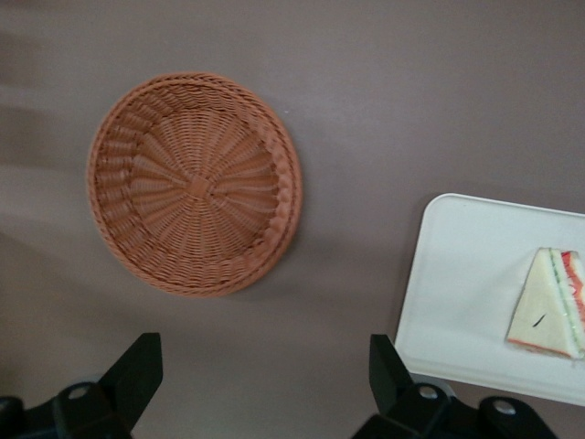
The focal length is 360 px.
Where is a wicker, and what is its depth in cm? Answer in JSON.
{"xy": [194, 171], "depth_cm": 50.0}
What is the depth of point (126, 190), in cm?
51.3
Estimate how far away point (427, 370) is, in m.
0.523
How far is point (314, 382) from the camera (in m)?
0.548
